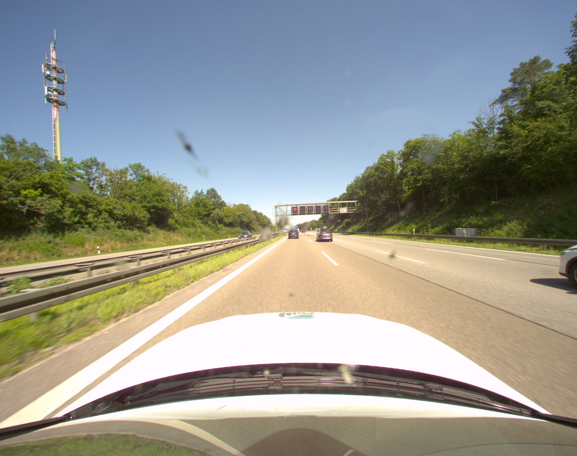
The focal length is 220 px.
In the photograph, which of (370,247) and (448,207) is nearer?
(370,247)

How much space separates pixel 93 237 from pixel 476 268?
3861 cm

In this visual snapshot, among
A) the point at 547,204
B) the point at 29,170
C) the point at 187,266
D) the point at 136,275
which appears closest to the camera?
the point at 136,275

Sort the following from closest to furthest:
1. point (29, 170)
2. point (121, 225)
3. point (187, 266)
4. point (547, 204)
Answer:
point (187, 266) < point (547, 204) < point (29, 170) < point (121, 225)

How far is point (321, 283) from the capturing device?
6.14m

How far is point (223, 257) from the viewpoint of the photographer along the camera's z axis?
33.8ft

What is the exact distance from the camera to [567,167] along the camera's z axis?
1841cm

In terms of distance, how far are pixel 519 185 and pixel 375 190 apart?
87.9 ft

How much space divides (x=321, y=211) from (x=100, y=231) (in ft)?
136

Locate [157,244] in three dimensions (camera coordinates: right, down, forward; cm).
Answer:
(-2346, 292, 4010)

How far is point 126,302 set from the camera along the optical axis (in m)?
4.33

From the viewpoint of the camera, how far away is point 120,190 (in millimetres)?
41689

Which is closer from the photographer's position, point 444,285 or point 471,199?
point 444,285

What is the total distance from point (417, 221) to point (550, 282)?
108 ft

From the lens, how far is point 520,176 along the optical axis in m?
22.5

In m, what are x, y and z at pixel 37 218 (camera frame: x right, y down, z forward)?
(-29.52, -1.14, 26.76)

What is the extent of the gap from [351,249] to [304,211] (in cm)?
3867

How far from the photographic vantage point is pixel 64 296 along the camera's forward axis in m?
3.63

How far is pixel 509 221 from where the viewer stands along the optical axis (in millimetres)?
19485

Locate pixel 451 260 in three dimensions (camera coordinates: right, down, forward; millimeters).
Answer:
(7147, 1425, 9508)

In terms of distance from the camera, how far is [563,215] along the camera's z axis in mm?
14865

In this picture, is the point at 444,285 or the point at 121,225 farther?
the point at 121,225

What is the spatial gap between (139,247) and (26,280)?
118 feet
